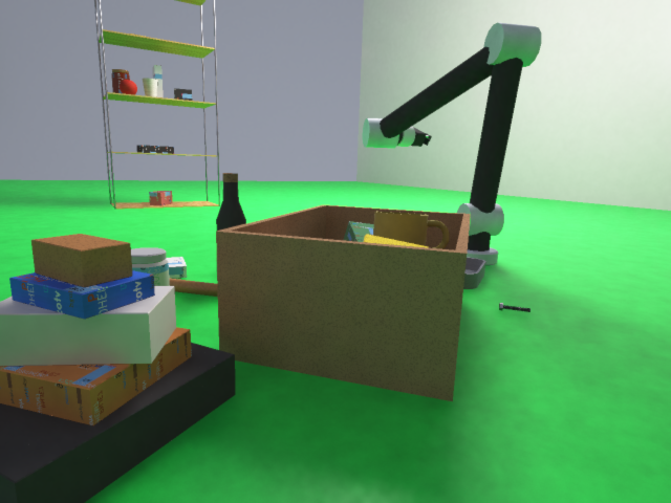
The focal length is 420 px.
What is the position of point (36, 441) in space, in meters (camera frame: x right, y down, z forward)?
(-0.221, 0.140, 0.312)

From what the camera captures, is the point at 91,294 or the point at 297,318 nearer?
the point at 91,294

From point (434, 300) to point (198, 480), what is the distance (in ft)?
0.921

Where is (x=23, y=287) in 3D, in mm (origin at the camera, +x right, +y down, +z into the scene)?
(-271, 31, 367)

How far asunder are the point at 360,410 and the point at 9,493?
297 mm

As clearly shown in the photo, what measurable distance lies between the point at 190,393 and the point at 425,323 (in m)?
0.253

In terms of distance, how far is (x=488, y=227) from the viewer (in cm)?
112.9

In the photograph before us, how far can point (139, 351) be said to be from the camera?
364 mm

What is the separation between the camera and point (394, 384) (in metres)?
0.491

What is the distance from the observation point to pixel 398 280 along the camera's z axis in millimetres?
467

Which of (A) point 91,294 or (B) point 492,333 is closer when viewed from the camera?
(A) point 91,294

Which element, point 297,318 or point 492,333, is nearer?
point 297,318

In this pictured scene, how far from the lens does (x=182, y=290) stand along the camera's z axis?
814mm

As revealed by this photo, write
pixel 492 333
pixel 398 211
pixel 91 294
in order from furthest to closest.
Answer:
pixel 398 211 > pixel 492 333 > pixel 91 294

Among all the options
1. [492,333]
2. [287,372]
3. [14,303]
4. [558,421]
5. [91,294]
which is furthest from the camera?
[492,333]

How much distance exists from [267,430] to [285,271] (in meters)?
0.177

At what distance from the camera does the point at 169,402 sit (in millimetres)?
385

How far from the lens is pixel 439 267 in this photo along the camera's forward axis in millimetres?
450

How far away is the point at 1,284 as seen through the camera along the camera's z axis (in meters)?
0.845

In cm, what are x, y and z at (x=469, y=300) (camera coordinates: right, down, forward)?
(26.4, 9.6, 83.7)

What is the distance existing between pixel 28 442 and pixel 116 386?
0.066m

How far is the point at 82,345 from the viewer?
35.8 cm

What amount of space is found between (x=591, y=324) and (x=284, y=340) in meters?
0.542
